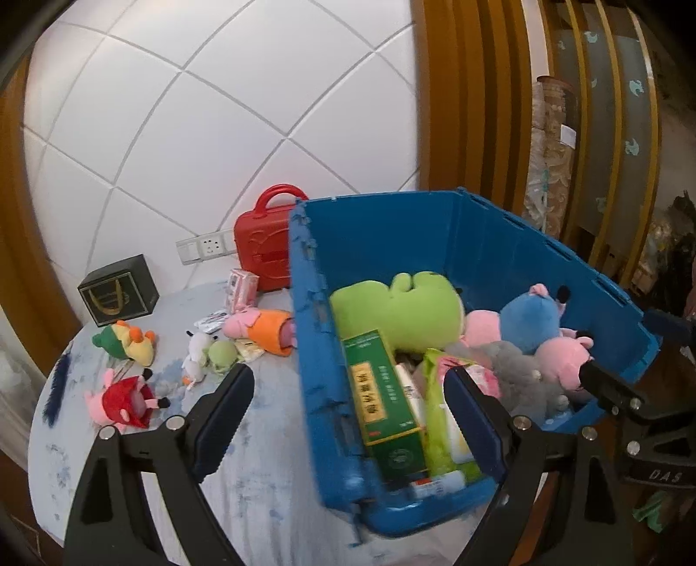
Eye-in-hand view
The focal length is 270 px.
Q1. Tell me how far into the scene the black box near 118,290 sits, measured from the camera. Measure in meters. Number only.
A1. 0.624

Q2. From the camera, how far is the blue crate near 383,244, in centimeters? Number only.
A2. 63.3

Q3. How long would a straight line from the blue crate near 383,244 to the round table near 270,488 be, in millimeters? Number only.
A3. 566

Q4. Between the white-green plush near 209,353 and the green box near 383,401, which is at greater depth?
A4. white-green plush

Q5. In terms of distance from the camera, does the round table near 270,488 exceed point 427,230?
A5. No.

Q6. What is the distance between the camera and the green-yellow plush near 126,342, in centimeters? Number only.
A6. 49.7

